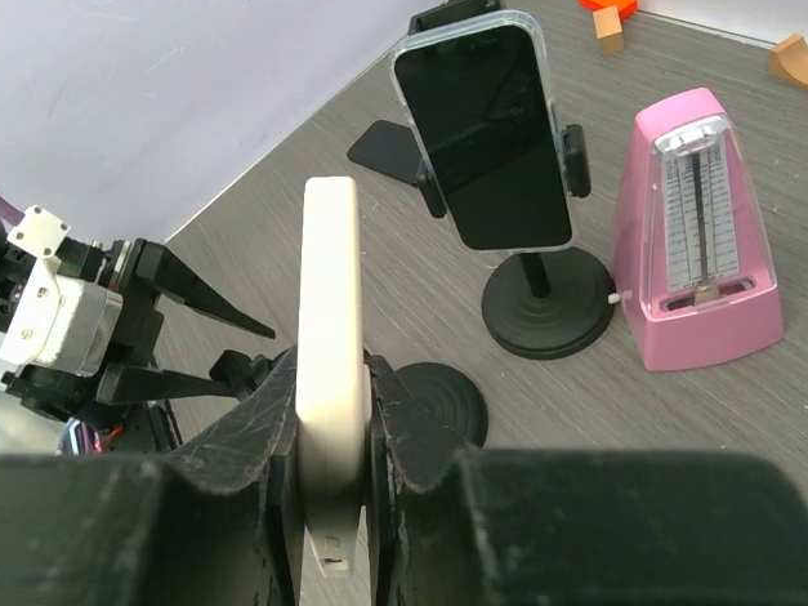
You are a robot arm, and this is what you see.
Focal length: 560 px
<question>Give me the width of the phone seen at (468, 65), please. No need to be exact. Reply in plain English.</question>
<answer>Measured across, the phone seen at (468, 65) comes to 7 cm.</answer>
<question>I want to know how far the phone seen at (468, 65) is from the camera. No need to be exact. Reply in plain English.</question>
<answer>Measured from the camera, the phone seen at (468, 65) is 27 cm away.</answer>
